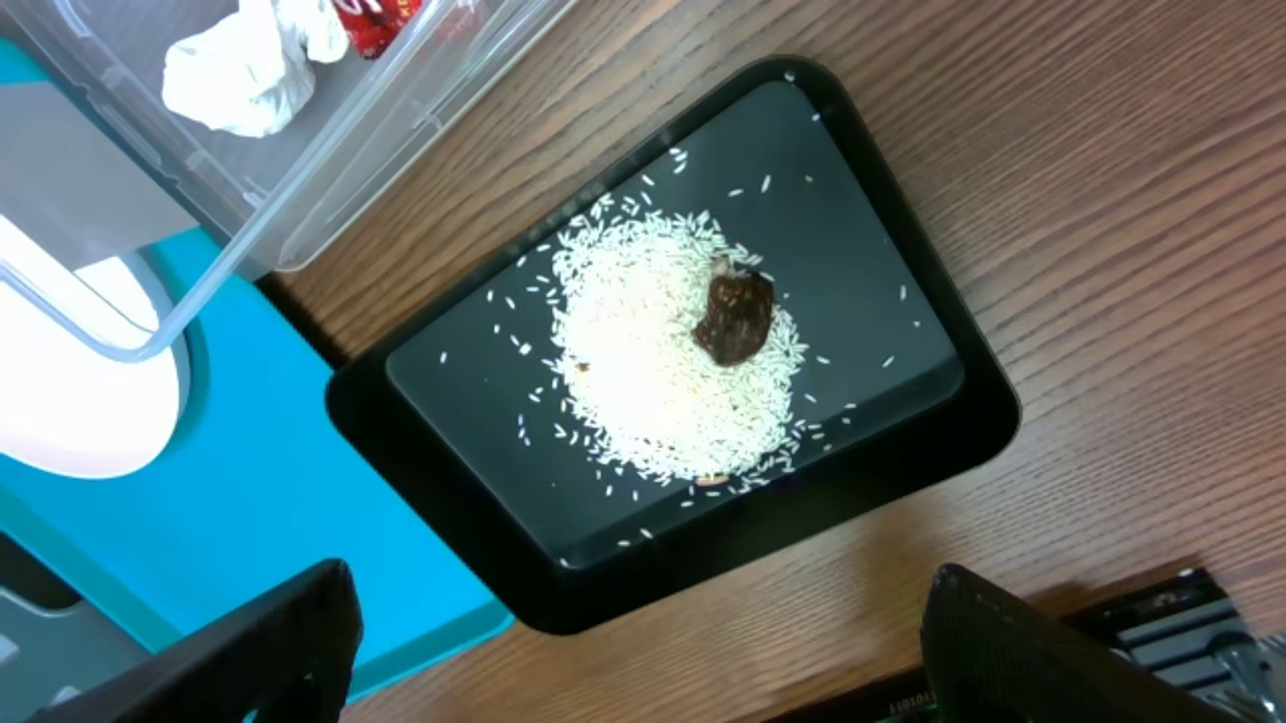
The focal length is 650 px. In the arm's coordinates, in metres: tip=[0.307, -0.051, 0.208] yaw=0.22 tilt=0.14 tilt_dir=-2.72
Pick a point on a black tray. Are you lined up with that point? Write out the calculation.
Black tray: at (507, 495)
Where the gripper would land: (707, 225)
Offset right in the image ≈ -0.106 m
Offset up in the image ≈ -0.161 m
Image right, in the arm's axes = (cos(yaw), sin(yaw)) = (cos(0.22), sin(0.22)) = (0.976, 0.218)
Image up, in the arm's axes = (-sin(yaw), cos(yaw)) = (-0.218, 0.976)
Move = offset right × image right + offset up × image up = -0.106 × (0.976, 0.218) + (-0.161) × (-0.218, 0.976) = (-0.068, -0.180) m
Goal = tip + move = (0.307, -0.051) + (-0.068, -0.180) = (0.239, -0.231) m
Length of the move = √((-0.068)² + (-0.180)²) = 0.192 m
Lined up (within 0.02 m)? 0.192 ≥ 0.02, so no
